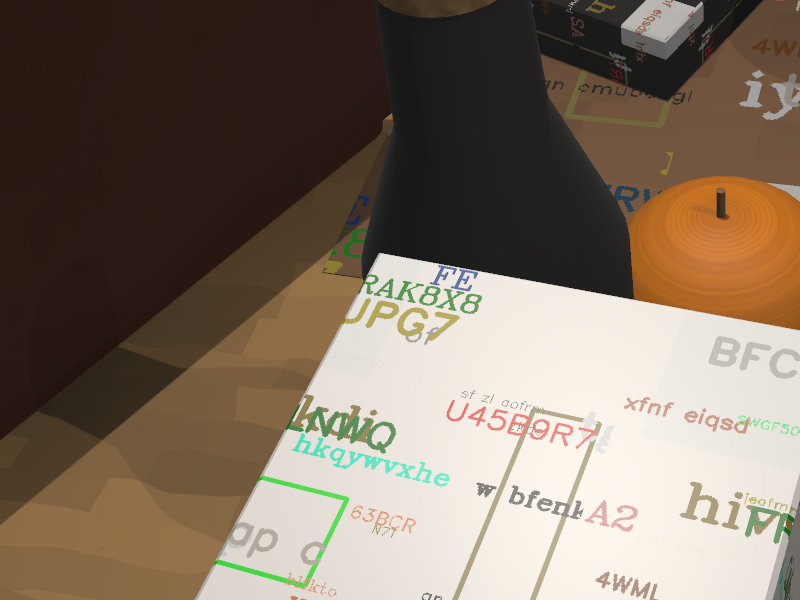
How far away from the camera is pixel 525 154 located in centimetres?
29.9

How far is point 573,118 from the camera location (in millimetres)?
565

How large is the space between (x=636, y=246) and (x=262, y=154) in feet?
0.470

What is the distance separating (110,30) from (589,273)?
166 millimetres

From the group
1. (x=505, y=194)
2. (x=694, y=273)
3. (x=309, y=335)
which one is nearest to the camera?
(x=505, y=194)

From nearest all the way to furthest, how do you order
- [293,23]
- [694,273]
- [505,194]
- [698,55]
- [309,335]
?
[505,194], [694,273], [293,23], [309,335], [698,55]

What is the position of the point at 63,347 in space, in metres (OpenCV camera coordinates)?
(-0.111, 0.016, 0.498)

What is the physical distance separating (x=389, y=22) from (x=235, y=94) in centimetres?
20.7

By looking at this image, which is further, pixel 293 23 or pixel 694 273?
pixel 293 23

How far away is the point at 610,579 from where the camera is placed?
192 millimetres

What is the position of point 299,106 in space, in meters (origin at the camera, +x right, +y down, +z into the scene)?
(-0.034, -0.066, 0.515)

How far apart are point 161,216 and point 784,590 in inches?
12.85

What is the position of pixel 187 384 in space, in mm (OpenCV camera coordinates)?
(-72, 28, 509)

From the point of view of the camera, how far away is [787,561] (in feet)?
0.644

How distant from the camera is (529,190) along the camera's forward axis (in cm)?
30.2

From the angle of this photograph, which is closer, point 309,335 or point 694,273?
point 694,273

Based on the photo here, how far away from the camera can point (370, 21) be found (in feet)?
1.691

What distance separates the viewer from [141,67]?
0.433 meters

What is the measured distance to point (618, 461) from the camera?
20.4 cm

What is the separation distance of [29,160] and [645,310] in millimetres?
246

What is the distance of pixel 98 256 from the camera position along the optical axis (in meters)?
0.479

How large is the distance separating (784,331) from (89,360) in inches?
13.46
